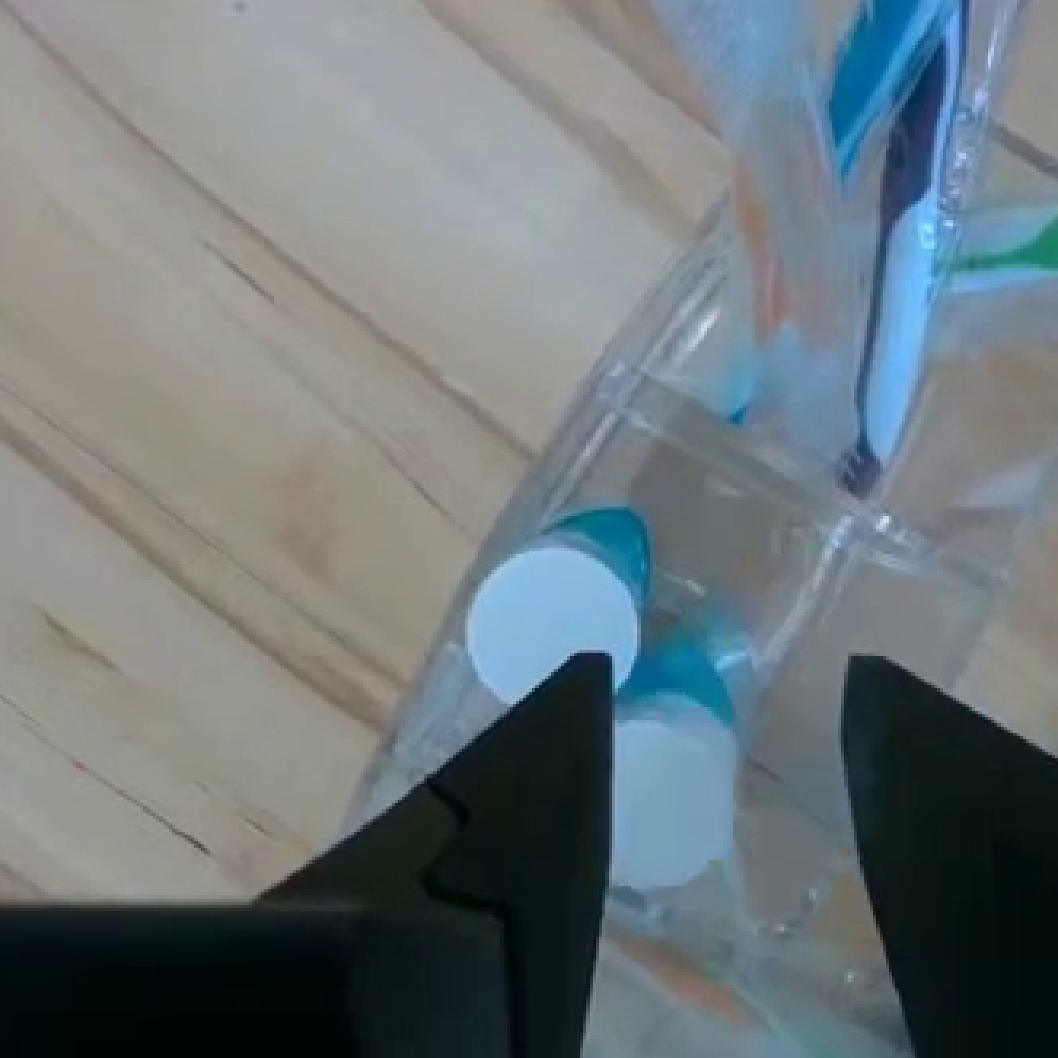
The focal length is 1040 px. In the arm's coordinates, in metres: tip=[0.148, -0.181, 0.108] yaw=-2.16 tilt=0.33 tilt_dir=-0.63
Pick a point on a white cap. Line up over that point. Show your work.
White cap: pixel (562, 619)
Where the gripper would land: (671, 589)
Offset right in the image ≈ -0.019 m
Offset up in the image ≈ 0.005 m (measured in the arm's xy plane; from this camera angle, the point appears below the landing spot)
Image right, in the arm's axes = (cos(yaw), sin(yaw)) = (cos(-2.16), sin(-2.16)) = (-0.556, -0.831)
Image up, in the arm's axes = (-sin(yaw), cos(yaw)) = (0.831, -0.556)
Move = offset right × image right + offset up × image up = -0.019 × (-0.556, -0.831) + 0.005 × (0.831, -0.556) = (0.015, 0.013) m
Target = tip + move = (0.148, -0.181) + (0.015, 0.013) = (0.163, -0.168) m
Distance to move = √(0.015² + 0.013²) = 0.01985 m
Already lined up (within 0.02 m)? 0.01985 < 0.02, so yes
